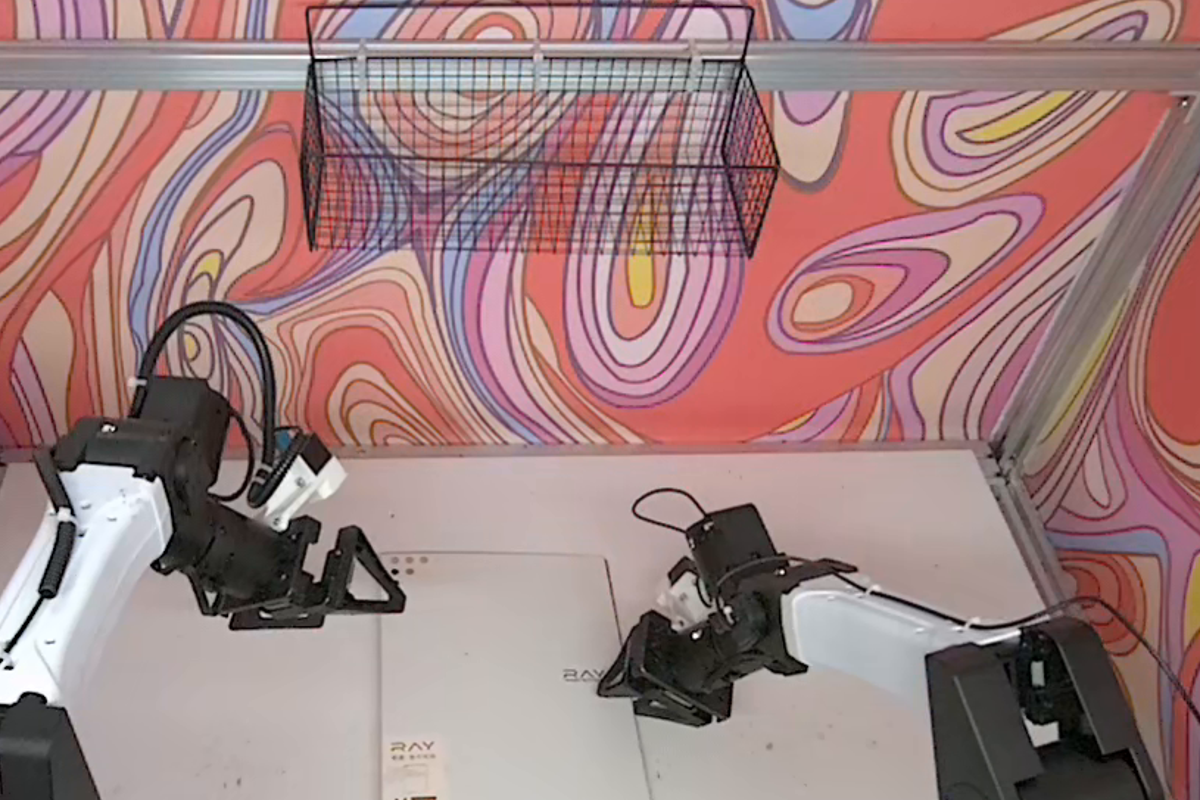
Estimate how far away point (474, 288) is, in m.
1.128
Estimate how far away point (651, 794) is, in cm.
95.5
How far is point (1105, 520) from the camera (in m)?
1.113
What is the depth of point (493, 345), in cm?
117.9
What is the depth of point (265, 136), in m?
0.990
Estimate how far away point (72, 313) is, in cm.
113.1
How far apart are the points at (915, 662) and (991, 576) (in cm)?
58.0
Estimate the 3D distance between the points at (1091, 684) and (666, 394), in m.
0.706
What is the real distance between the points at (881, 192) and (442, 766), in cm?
69.5
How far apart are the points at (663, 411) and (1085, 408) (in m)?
0.444
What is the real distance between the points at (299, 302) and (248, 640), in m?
0.356
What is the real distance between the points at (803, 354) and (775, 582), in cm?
49.4
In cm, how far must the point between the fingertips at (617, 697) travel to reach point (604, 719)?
2.4
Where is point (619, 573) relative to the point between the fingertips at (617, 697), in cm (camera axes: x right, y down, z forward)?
1.9, -11.5, 11.2
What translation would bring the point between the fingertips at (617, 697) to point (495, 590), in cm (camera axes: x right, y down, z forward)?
-11.1, -9.9, 8.6
